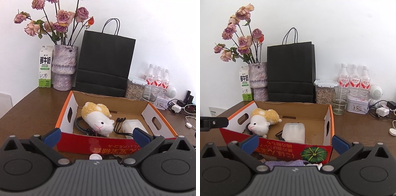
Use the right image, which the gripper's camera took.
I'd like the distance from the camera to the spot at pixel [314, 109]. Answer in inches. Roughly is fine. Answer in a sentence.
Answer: The distance between the lens and the spot at pixel [314, 109] is 17 inches.
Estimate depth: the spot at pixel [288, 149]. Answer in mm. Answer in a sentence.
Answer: From the lens, the spot at pixel [288, 149] is about 229 millimeters away.
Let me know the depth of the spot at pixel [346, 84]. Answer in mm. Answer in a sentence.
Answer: The camera sees the spot at pixel [346, 84] at a depth of 544 millimeters.
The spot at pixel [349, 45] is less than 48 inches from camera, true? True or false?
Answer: true
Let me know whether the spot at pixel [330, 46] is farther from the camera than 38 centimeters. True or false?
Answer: true
